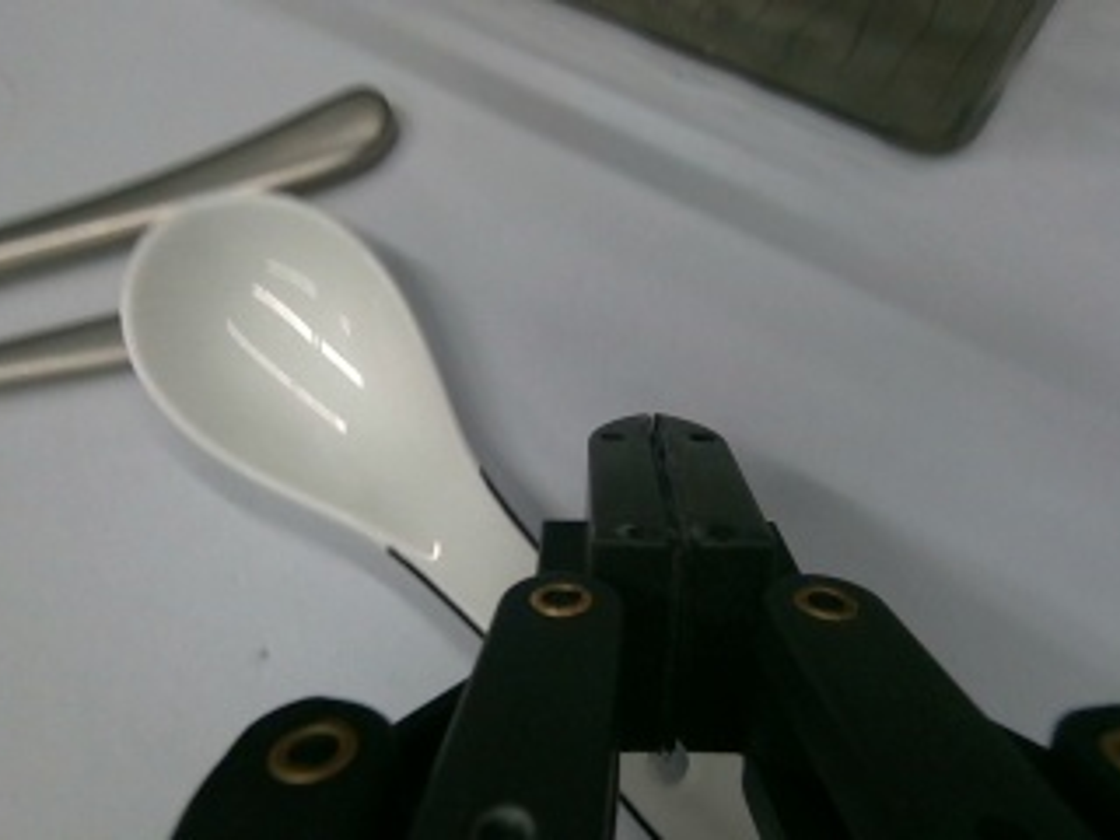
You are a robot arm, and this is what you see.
I'm curious how wide the spoon near [281, 362] is.
The spoon near [281, 362] is approximately 39mm in width.

